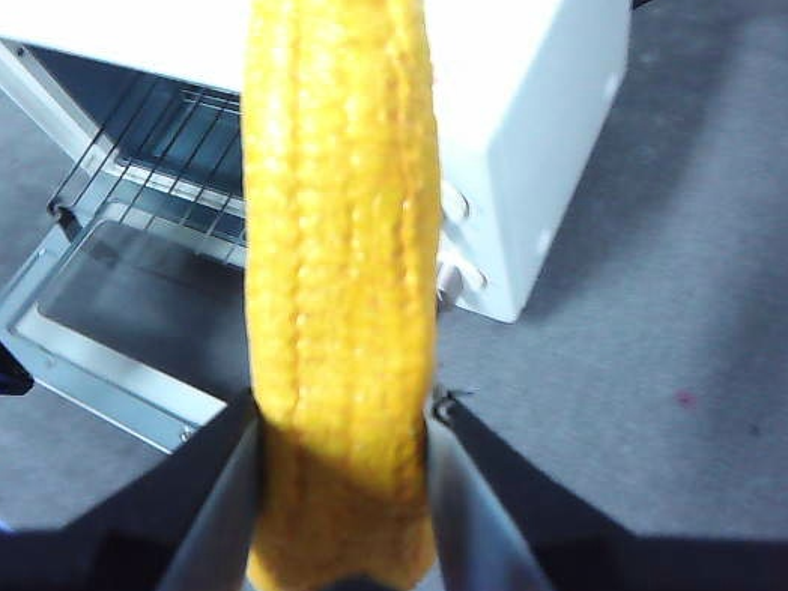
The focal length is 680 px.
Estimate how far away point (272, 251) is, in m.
0.12
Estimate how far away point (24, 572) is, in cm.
5.4
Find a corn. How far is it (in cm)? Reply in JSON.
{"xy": [337, 96], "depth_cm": 10.8}
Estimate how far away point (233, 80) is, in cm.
32.3
